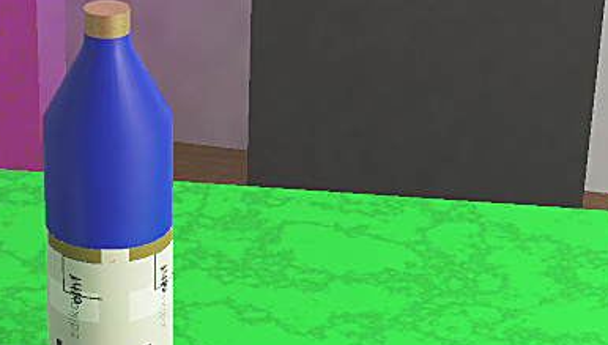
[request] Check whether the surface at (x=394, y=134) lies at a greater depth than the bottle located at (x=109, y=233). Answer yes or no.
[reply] Yes
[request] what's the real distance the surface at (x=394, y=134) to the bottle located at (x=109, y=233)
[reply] Approx. 1.62 m
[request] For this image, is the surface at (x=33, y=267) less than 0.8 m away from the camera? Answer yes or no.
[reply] No
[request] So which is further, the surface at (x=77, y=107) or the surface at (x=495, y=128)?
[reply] The surface at (x=495, y=128)
